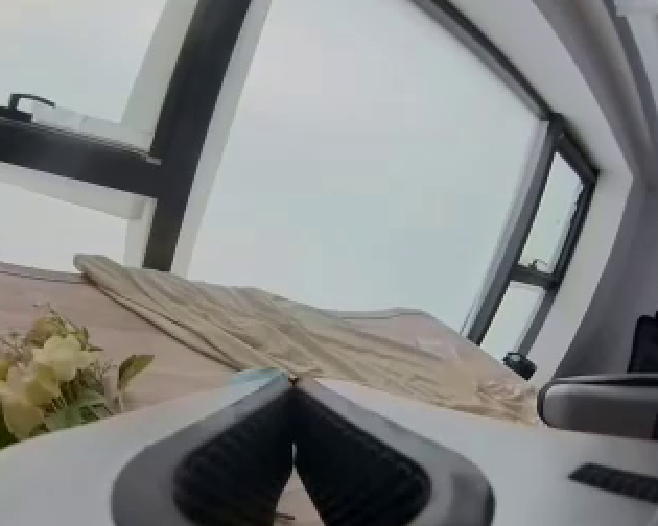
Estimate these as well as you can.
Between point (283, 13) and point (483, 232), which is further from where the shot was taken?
point (483, 232)
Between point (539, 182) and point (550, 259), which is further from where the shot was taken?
point (550, 259)
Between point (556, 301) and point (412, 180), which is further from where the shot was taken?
point (556, 301)
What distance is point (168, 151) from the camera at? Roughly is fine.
2 feet
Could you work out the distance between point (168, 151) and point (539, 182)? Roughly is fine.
6 feet
